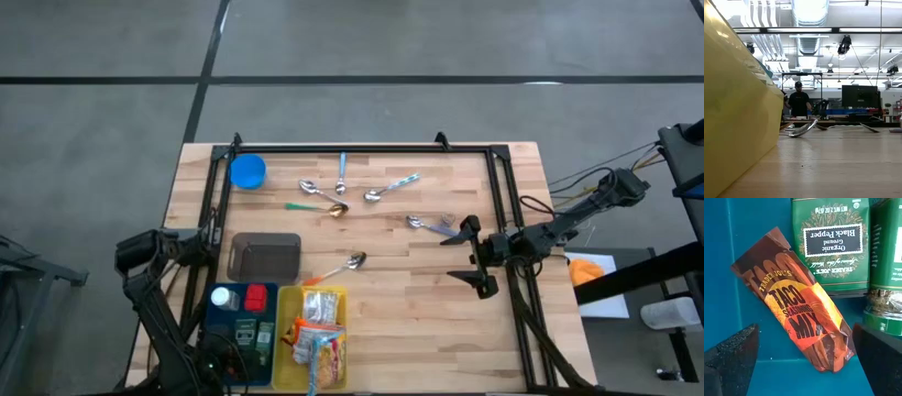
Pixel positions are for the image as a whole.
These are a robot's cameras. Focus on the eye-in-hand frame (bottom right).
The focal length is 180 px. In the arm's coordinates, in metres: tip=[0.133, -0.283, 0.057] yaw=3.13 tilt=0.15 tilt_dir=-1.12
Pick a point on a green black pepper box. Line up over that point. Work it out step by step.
Green black pepper box: pixel (832, 242)
Spot straight below the gripper: (806, 312)
Error right in the picture ≈ 0.020 m
Error up in the picture ≈ 0.054 m
Picture right, in the arm's axes = (cos(yaw), sin(yaw)) = (cos(3.13), sin(3.13)) = (-1.000, 0.012)
Picture up, in the arm's axes = (-sin(yaw), cos(yaw)) = (-0.012, -1.000)
Move = error right × picture right + error up × picture up = 0.020 × (-1.000, 0.012) + 0.054 × (-0.012, -1.000) = (-0.021, -0.054) m
Target = tip + move = (0.133, -0.283) + (-0.021, -0.054) = (0.112, -0.337) m
Distance to move = √((-0.021)² + (-0.054)²) = 0.058 m
Lined up to begin with (within 0.02 m)? 0.058 ≥ 0.02, so no
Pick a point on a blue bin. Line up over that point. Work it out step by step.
Blue bin: pixel (723, 263)
Spot straight below the gripper: (806, 312)
Error right in the picture ≈ -0.076 m
Error up in the picture ≈ 0.039 m
Picture right, in the arm's axes = (cos(yaw), sin(yaw)) = (cos(3.13), sin(3.13)) = (-1.000, 0.012)
Picture up, in the arm's axes = (-sin(yaw), cos(yaw)) = (-0.012, -1.000)
Move = error right × picture right + error up × picture up = -0.076 × (-1.000, 0.012) + 0.039 × (-0.012, -1.000) = (0.076, -0.040) m
Target = tip + move = (0.133, -0.283) + (0.076, -0.040) = (0.209, -0.323) m
Distance to move = √(0.076² + (-0.040)²) = 0.086 m
Lined up to begin with (within 0.02 m)? 0.086 ≥ 0.02, so no
